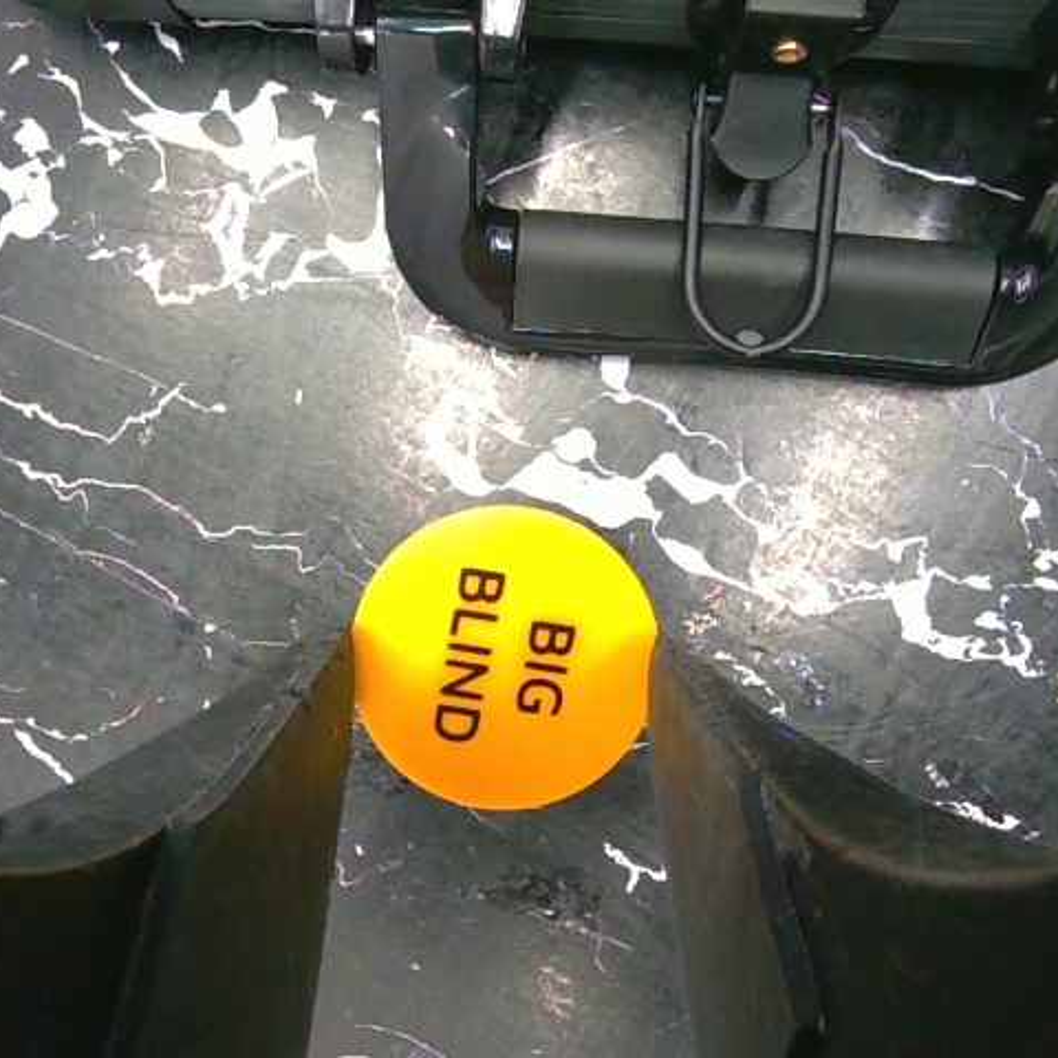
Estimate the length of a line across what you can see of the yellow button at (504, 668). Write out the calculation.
Real span: about 4.8 cm
Edges: (504, 505), (504, 807)
Span in the image = 807 - 505 = 302 px
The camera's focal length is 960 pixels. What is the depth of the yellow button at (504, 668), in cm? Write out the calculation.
Distance from the camera = focal length * real span / span in the image = 960 * 4.8 / 302 = 15.3 cm
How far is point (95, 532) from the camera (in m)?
0.209
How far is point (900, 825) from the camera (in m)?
0.076
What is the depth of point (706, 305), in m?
0.177
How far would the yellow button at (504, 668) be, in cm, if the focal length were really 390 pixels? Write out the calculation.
Distance from the camera = focal length * real span / span in the image = 390 * 4.8 / 302 = 6.2 cm
